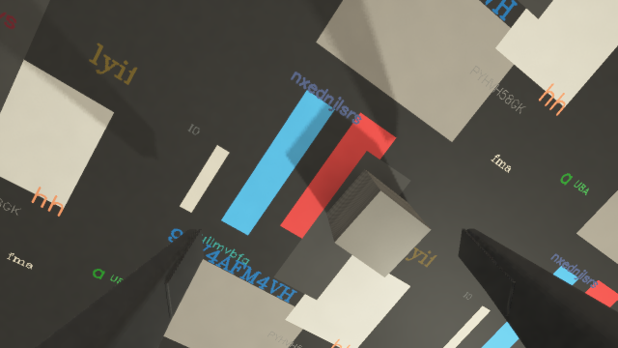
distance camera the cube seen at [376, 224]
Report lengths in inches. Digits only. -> 5.3
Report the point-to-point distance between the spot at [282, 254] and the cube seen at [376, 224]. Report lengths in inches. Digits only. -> 2.1
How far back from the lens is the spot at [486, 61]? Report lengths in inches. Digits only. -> 5.7
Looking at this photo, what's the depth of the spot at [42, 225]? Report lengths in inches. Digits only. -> 6.1
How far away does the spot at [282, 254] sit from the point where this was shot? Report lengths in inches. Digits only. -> 6.6
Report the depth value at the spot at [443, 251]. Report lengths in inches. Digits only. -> 6.8
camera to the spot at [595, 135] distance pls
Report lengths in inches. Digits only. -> 6.2
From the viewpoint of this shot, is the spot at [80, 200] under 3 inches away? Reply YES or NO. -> NO
